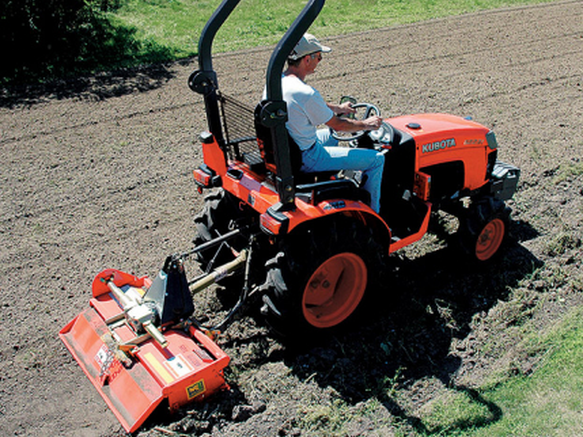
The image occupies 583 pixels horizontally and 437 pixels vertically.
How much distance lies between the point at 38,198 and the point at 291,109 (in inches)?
151

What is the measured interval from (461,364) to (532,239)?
193cm

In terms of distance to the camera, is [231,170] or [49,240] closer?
[231,170]

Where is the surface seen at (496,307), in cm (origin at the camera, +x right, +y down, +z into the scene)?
(163, 70, 512)

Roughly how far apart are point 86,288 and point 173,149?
2.86m

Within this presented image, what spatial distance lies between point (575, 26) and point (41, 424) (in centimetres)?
1303

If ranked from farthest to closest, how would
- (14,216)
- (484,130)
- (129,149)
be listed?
(129,149) > (14,216) > (484,130)

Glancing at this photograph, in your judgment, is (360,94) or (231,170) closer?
(231,170)

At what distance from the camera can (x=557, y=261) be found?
5.64 metres

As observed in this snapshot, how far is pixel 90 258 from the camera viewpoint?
230 inches

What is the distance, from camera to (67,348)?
4.71 m

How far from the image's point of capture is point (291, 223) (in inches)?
163

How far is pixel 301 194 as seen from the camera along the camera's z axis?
14.3ft

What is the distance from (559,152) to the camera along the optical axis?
765 cm

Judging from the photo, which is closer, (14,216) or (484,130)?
(484,130)

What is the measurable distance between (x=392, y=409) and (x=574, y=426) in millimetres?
1095

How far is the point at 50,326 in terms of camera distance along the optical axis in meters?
5.04

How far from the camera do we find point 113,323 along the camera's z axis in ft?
14.6

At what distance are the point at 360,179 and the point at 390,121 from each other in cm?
87

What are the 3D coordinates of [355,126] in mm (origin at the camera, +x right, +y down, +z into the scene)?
(451, -649, 4480)

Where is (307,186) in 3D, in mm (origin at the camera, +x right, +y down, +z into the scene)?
(111, -220, 4358)

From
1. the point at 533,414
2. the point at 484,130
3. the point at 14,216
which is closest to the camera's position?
the point at 533,414

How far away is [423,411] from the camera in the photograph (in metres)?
4.18
